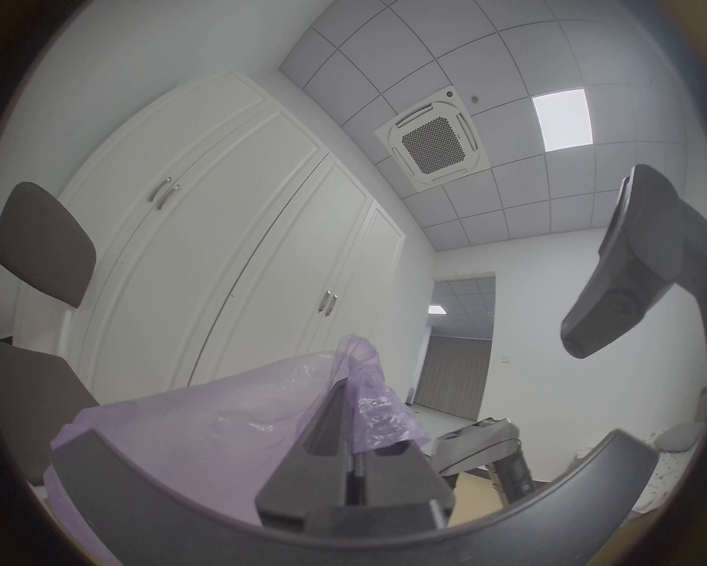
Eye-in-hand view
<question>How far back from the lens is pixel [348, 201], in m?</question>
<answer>About 1.014 meters.</answer>
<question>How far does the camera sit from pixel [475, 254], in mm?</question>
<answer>About 2538 millimeters.</answer>
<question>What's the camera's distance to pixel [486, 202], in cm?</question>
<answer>About 189.1 centimeters.</answer>
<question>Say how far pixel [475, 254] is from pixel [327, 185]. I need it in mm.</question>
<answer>About 2548 millimeters.</answer>
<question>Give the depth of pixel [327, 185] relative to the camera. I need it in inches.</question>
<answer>About 36.2 inches.</answer>
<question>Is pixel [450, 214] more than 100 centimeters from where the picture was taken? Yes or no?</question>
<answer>Yes.</answer>
